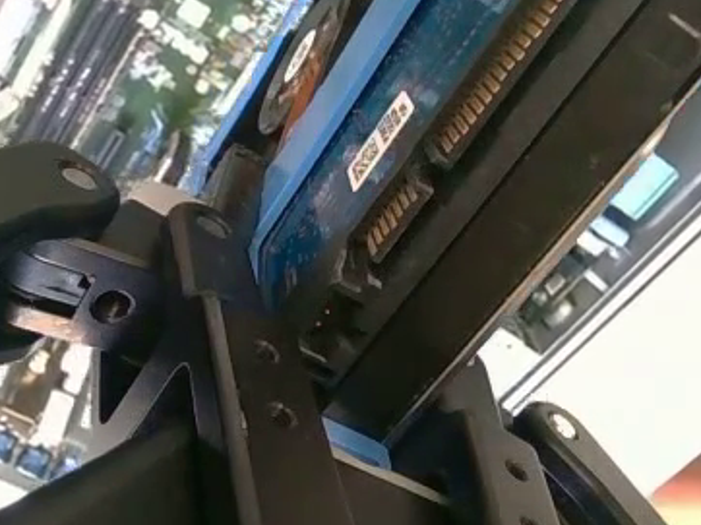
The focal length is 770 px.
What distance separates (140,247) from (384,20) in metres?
0.055

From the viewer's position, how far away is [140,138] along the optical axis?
1.494ft

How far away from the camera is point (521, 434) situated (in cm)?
12.3

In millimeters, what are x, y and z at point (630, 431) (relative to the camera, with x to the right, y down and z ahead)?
(234, 141, 669)

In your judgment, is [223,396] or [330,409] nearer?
[223,396]

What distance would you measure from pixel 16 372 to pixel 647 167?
355mm

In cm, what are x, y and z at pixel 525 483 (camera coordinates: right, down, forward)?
(2.2, 2.8, 9.9)

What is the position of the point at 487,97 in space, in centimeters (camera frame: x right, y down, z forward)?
(1.7, -2.1, 10.0)

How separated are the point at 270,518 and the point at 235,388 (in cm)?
1.7

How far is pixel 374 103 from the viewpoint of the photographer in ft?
0.396

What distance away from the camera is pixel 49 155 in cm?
10.4

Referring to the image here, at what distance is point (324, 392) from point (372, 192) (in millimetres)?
30

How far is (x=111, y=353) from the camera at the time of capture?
0.112 meters

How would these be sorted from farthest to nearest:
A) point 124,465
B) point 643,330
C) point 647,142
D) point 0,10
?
point 643,330 → point 0,10 → point 647,142 → point 124,465

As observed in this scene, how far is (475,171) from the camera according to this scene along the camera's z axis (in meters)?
0.101

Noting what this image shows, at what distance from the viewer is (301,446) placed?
0.265ft

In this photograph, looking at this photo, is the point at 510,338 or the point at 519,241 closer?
the point at 519,241

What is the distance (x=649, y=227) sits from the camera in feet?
1.161

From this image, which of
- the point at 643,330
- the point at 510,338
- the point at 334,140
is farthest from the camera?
the point at 643,330

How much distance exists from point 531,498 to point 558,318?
29.4 cm

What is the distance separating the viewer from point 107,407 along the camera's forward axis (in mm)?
108

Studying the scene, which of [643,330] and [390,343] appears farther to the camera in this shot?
[643,330]

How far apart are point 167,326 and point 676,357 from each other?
60.6 centimetres
